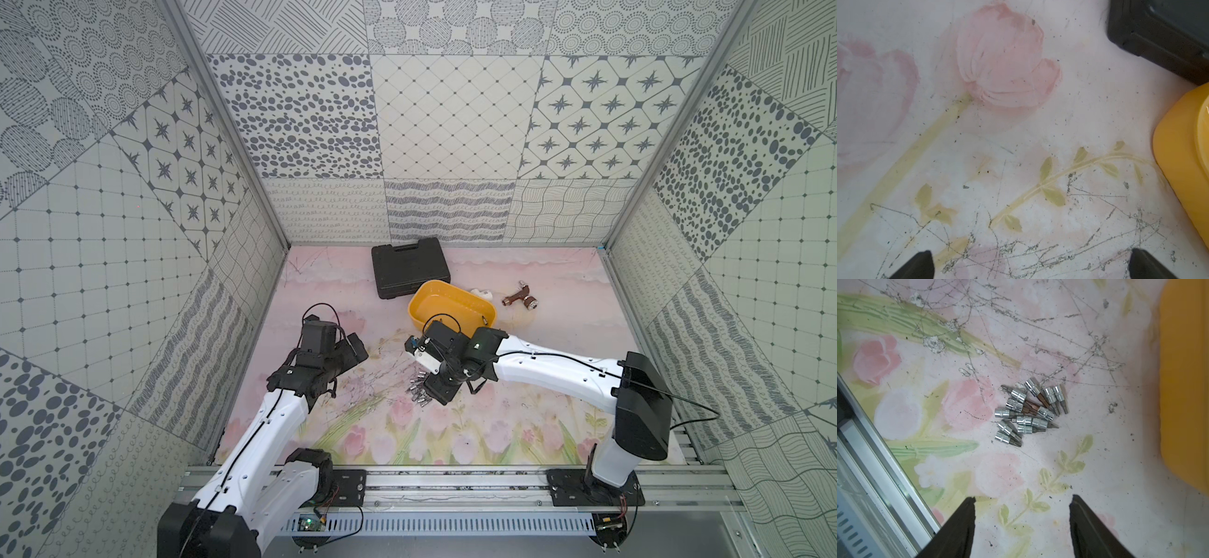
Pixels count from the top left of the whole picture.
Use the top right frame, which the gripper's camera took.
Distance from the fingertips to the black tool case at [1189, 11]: 0.29 meters.
